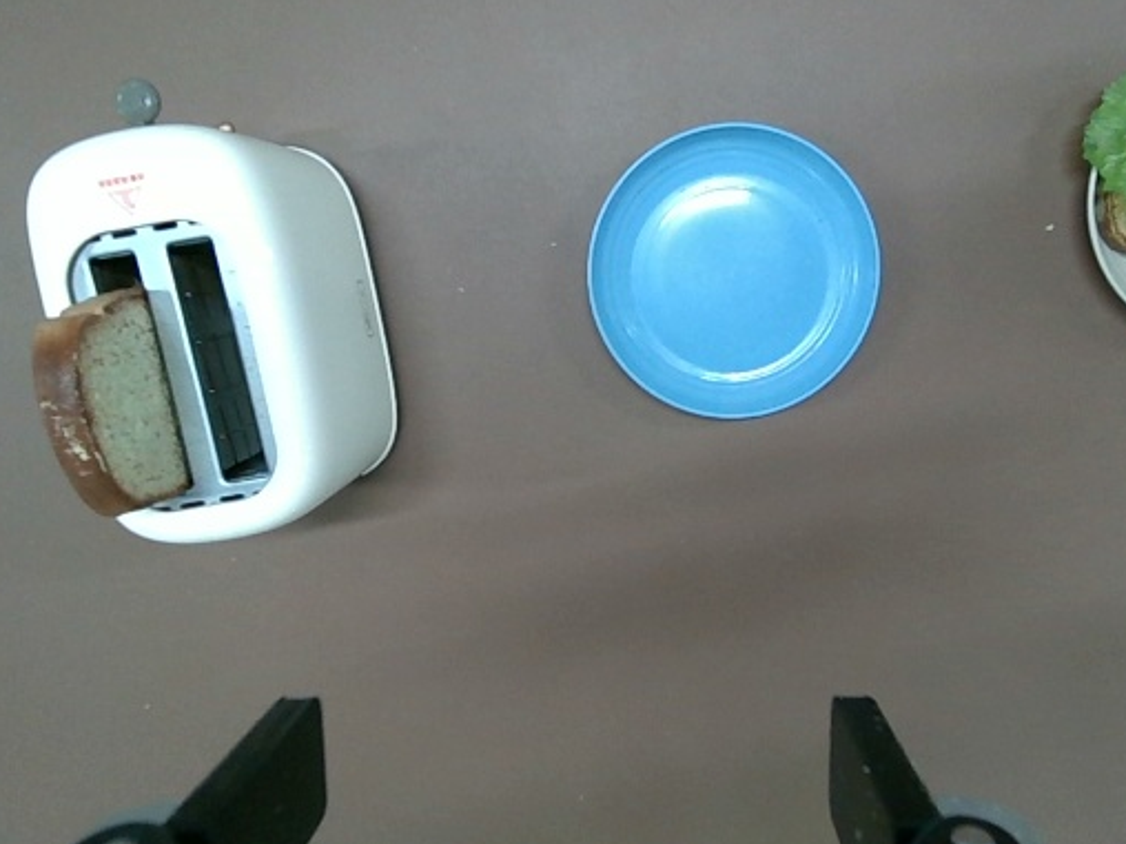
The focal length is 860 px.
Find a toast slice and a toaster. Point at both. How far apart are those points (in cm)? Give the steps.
Toast slice: at (98, 364), depth ≈ 40.2 cm
Toaster: at (236, 227), depth ≈ 44.2 cm
Difference across the image ≈ 8.6 cm
Depth difference = 44.2 − 40.2 = 4.0 cm
Straight-line distance = √(difference across the image² + depth difference²) = √(8.6² + 4.0²) = 9.5 cm
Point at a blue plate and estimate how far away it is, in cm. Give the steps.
Location: (732, 253)
Opposite edges: (733, 125), (733, 417)
Apparent span = 417 − 125 = 292 px
Actual span ≈ 19.9 cm
Depth = focal length × actual span / apparent span = 860 × 19.9 / 292 = 58.6 cm
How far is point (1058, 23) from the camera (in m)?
0.583
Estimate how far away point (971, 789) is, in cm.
66.9
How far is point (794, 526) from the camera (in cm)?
63.5
